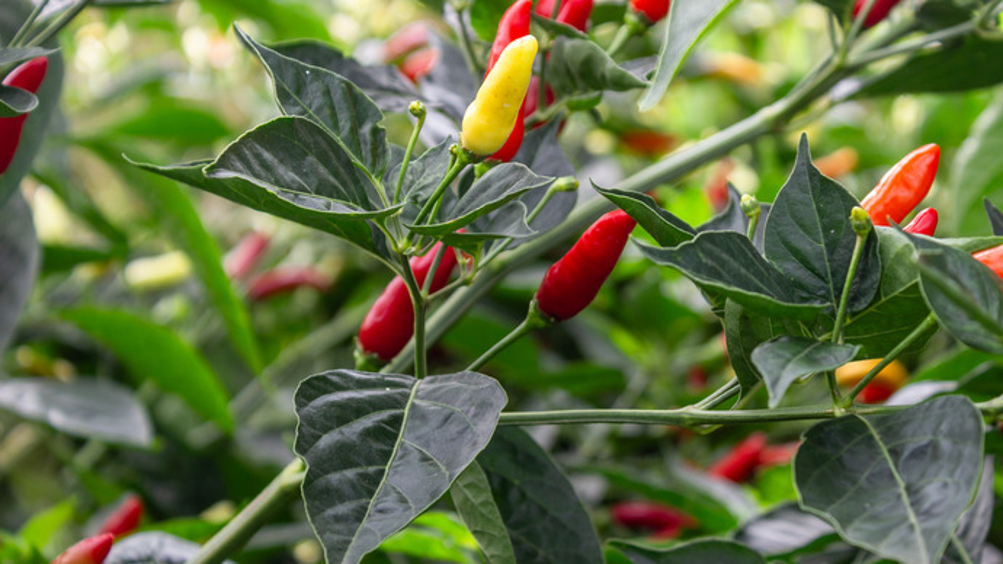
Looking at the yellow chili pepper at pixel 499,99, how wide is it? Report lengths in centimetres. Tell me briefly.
Approximately 0.9 cm.
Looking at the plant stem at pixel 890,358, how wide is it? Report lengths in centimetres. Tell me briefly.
Approximately 0.2 cm.
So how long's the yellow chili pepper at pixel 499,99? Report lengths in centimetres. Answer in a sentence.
That's around 2.7 cm.
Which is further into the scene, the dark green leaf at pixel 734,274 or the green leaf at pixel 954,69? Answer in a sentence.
The green leaf, it's more distant.
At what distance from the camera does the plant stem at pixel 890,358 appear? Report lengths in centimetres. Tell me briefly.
Somewhere near 29.9 cm.
